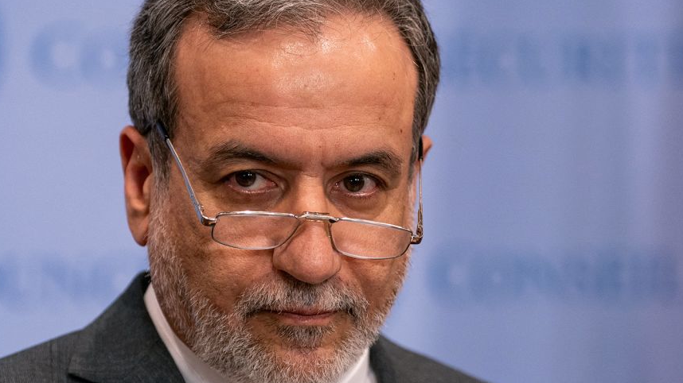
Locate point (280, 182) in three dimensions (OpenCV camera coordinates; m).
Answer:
(-0.13, -0.02, 4.31)

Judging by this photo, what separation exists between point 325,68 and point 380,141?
21 cm

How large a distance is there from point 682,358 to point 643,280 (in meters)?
0.36

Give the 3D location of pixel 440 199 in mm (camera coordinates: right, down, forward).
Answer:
(352, 30, 7332)

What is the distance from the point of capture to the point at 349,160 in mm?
4282

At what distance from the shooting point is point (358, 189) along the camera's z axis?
4.46 meters

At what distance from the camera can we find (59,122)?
22.1 ft

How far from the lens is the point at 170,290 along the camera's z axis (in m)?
4.55

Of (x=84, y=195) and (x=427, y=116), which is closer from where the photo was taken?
(x=427, y=116)

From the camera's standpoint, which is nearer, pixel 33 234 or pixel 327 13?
pixel 327 13

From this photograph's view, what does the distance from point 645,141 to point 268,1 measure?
3.41 metres

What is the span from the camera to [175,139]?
452 centimetres

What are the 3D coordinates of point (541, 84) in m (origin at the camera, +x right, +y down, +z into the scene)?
(0.72, -0.38, 7.42)

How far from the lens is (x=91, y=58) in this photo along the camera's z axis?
679 cm

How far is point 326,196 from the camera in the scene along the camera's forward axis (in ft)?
14.3

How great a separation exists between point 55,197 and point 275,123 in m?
2.64

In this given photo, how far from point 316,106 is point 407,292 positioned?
3.12 metres

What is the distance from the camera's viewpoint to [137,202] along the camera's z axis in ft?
15.9

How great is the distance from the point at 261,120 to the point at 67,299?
2677mm

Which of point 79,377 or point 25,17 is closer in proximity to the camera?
point 79,377

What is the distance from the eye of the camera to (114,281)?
6.78m
